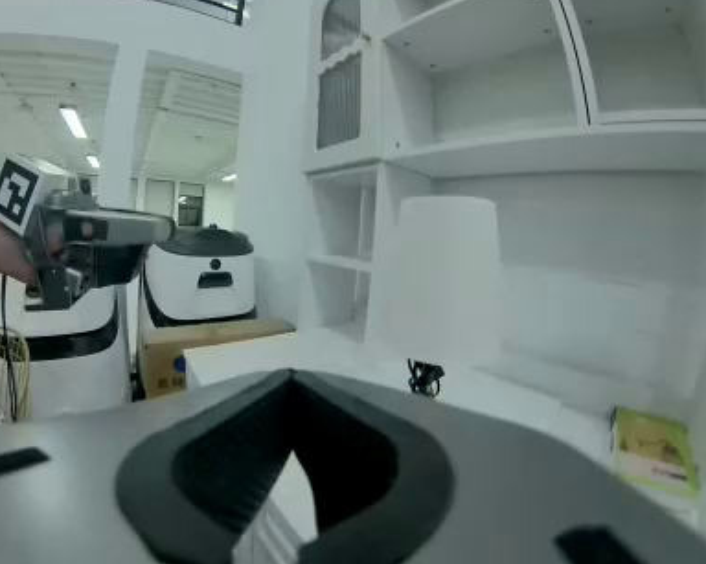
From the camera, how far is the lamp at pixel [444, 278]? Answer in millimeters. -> It's about 293 millimeters away.
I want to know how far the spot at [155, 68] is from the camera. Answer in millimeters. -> 1545 millimeters.
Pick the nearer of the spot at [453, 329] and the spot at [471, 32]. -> The nearer one is the spot at [453, 329].
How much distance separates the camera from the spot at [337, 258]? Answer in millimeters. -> 833 millimeters.
